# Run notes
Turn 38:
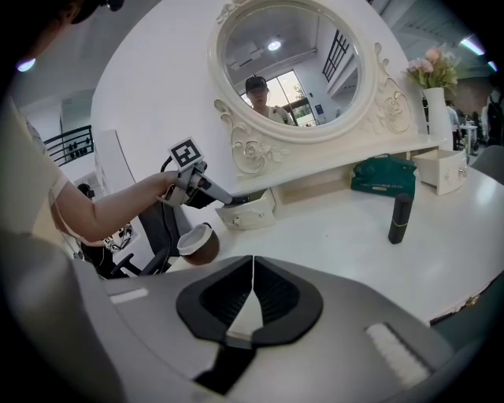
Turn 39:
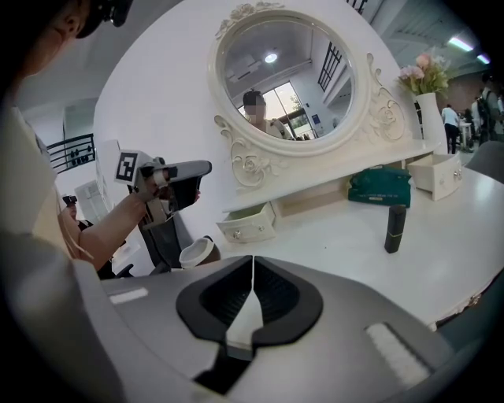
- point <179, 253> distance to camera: 70.3 centimeters
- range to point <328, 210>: 29.5 centimeters
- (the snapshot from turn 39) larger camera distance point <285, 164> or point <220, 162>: point <220, 162>
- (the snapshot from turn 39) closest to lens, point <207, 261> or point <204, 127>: point <207, 261>
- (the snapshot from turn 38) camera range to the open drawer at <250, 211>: 28.8 centimeters
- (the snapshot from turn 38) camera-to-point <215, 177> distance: 56.2 centimeters
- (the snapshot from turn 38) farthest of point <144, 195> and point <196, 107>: point <196, 107>
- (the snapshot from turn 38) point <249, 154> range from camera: 39.7 centimeters
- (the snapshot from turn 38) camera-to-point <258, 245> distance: 25.1 centimeters
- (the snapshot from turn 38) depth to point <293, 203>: 34.8 centimeters
